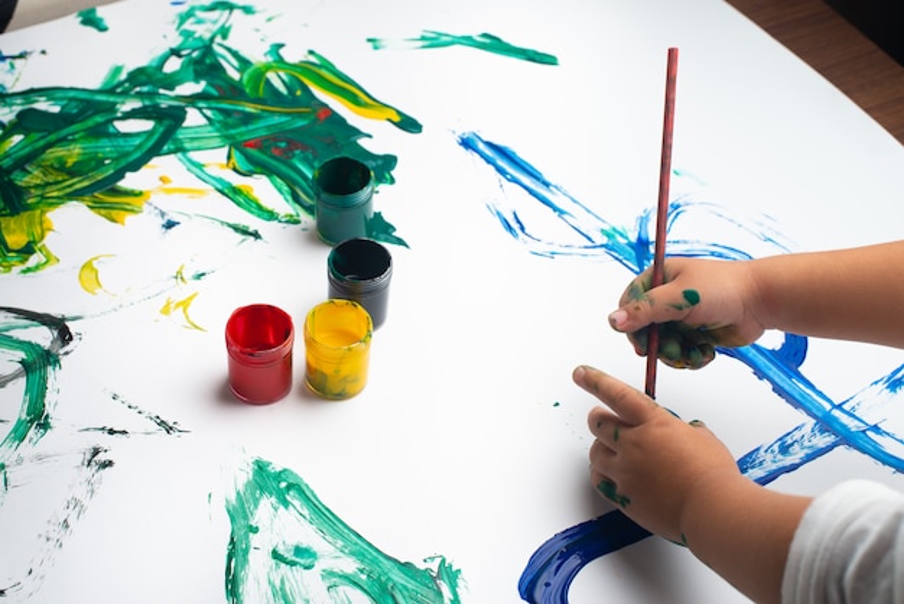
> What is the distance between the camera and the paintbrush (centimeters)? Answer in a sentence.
In this image, the depth of the paintbrush is roughly 72.9 centimeters.
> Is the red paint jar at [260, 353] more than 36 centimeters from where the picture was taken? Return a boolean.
True
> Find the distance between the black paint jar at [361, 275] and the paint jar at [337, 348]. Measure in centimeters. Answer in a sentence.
The distance from the black paint jar at [361, 275] to the paint jar at [337, 348] is 6.9 centimeters.
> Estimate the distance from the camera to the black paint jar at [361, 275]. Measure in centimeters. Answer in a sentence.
The estimated depth of the black paint jar at [361, 275] from the camera is 77.2 centimeters.
